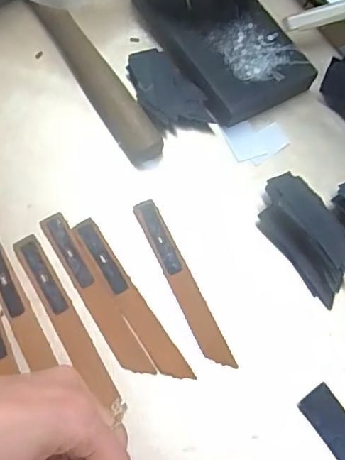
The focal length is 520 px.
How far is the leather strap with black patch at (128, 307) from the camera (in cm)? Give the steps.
Edge pixels: (79, 223), (181, 379)
Actual span ≈ 12.2 cm
Span in the image = √((181 − 79)² + (379 − 223)²) = 186 px
Depth = focal length × actual span ÷ span in the image = 520 × 12.2 ÷ 186 = 34.1 cm
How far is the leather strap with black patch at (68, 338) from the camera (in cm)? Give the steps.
Edge pixels: (23, 239), (118, 421)
Actual span ≈ 13.1 cm
Span in the image = √((118 − 23)² + (421 − 239)²) = 205 px
Depth = focal length × actual span ÷ span in the image = 520 × 13.1 ÷ 205 = 33.2 cm
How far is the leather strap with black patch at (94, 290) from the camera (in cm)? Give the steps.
Edge pixels: (48, 217), (141, 373)
Actual span ≈ 11.8 cm
Span in the image = √((141 − 48)² + (373 − 217)²) = 182 px
Depth = focal length × actual span ÷ span in the image = 520 × 11.8 ÷ 182 = 33.7 cm
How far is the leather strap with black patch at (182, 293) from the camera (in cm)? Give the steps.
Edge pixels: (140, 203), (223, 366)
Actual span ≈ 12.1 cm
Span in the image = √((223 − 140)² + (366 − 203)²) = 183 px
Depth = focal length × actual span ÷ span in the image = 520 × 12.1 ÷ 183 = 34.4 cm
